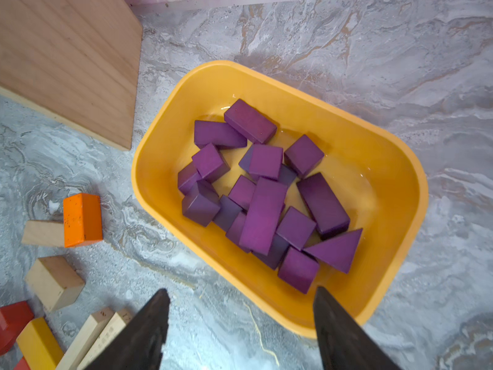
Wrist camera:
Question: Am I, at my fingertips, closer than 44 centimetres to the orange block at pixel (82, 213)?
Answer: yes

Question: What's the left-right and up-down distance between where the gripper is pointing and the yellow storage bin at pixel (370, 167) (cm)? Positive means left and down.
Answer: -13.0, -0.7

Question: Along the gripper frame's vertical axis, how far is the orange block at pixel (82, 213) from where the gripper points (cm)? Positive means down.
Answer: 6.3

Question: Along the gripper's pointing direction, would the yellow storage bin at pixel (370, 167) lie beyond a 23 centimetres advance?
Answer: no

